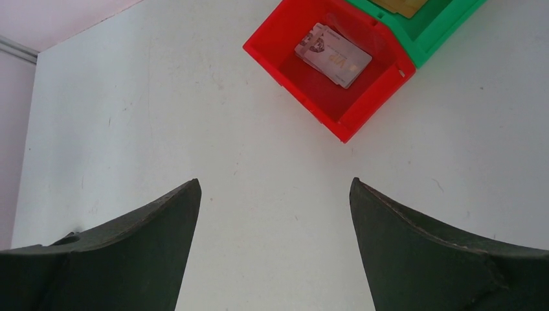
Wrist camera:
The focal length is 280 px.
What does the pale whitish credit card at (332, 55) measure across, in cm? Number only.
5.6
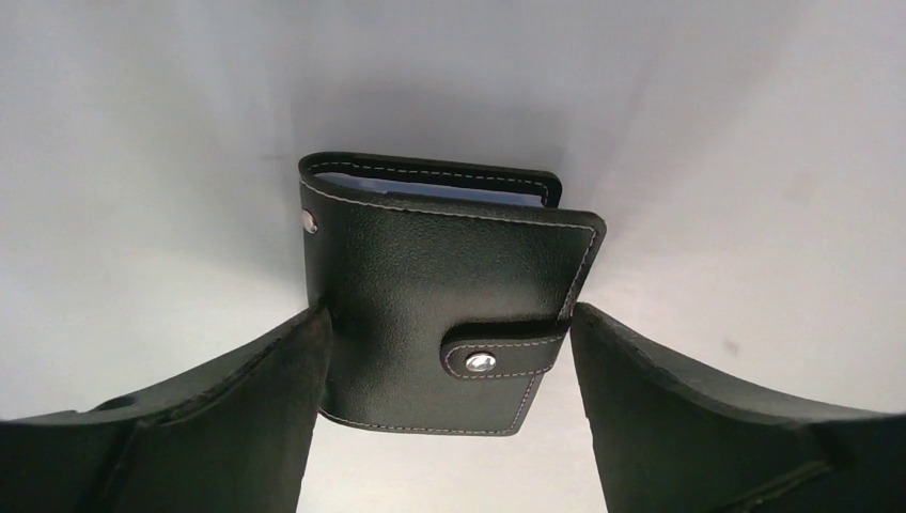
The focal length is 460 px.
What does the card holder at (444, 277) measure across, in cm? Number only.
8.0
